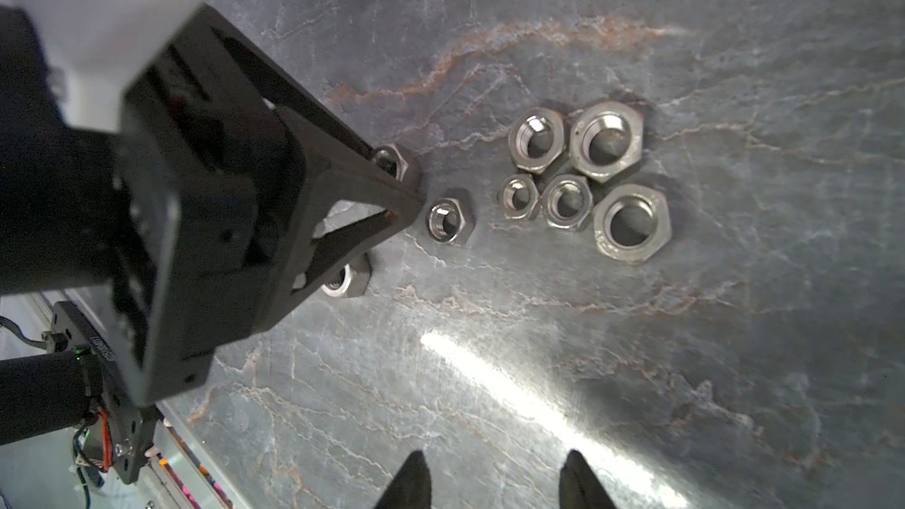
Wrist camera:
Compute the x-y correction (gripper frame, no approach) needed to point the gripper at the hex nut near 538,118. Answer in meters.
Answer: The gripper should go 0.017 meters to the right and 0.078 meters up.
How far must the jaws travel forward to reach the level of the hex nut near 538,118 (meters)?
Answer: It's 0.082 meters.
